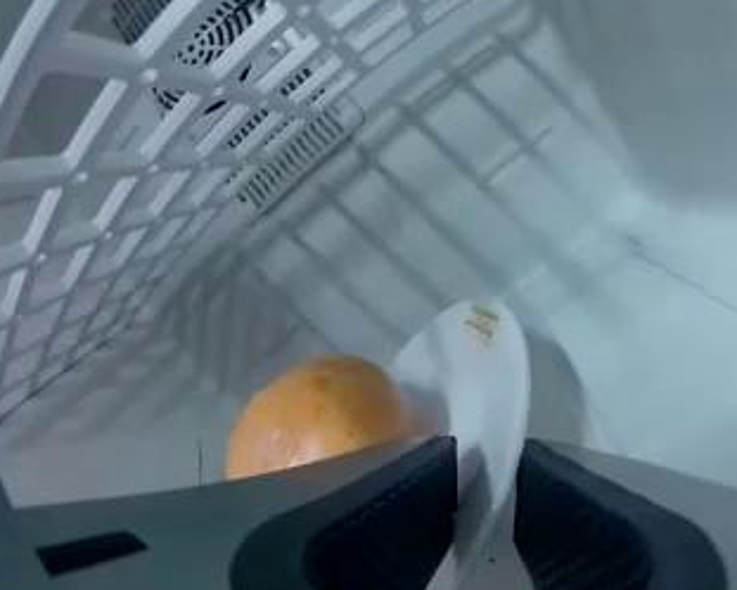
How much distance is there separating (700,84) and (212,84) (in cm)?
16.8

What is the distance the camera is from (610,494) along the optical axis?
62 mm

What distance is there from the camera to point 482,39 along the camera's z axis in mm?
170

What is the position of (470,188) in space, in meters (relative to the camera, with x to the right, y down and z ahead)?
(0.059, -0.064, 0.203)

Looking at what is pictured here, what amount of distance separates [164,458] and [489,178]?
270 millimetres

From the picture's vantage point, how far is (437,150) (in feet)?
0.656

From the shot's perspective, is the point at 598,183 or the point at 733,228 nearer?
the point at 733,228

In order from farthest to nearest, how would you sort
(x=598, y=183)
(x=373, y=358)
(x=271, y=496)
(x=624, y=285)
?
(x=373, y=358)
(x=598, y=183)
(x=624, y=285)
(x=271, y=496)

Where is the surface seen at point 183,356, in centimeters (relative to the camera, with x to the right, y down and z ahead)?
(-14.6, 4.8, 28.5)

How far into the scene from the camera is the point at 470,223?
210mm

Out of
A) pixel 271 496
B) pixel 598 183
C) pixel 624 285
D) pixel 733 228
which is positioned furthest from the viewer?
pixel 598 183

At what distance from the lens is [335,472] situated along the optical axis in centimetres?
8.8

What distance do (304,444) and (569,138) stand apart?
207 mm

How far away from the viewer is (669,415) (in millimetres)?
86

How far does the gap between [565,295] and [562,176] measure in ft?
0.240

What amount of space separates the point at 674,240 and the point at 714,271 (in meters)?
0.039

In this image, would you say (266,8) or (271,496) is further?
(266,8)

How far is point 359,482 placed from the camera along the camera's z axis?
84mm

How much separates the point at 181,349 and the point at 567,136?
0.314 m

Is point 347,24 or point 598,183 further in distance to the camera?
point 598,183

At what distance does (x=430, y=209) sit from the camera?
0.698ft

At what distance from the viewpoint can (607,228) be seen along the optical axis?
0.602ft

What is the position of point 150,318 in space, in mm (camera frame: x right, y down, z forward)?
(-174, 20, 284)
